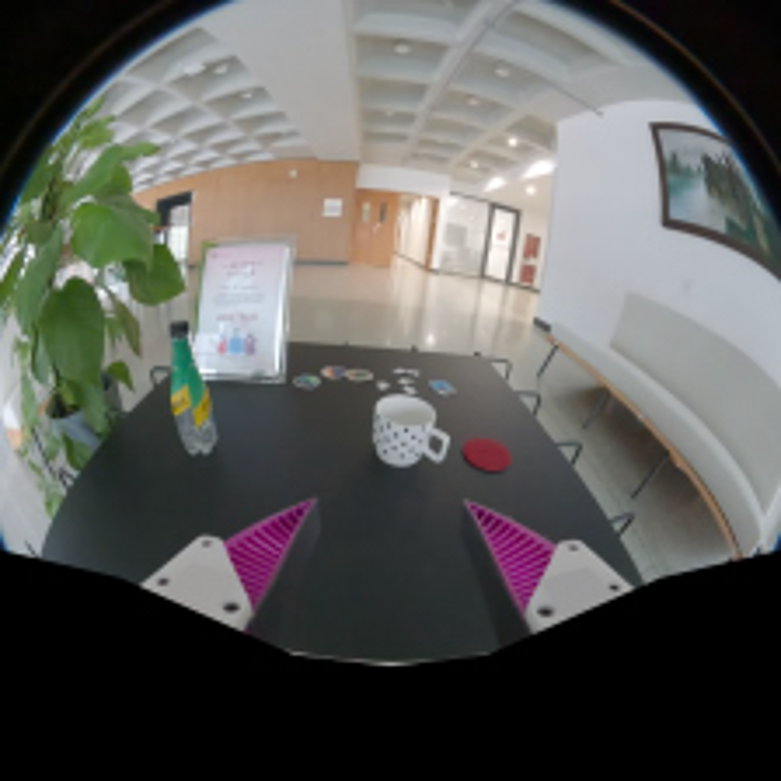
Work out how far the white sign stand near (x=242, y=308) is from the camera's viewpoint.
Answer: Around 0.611 m.
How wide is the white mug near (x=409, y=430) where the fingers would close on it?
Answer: Around 0.098 m.
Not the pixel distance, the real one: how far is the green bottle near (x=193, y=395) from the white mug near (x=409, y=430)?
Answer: Around 0.312 m.
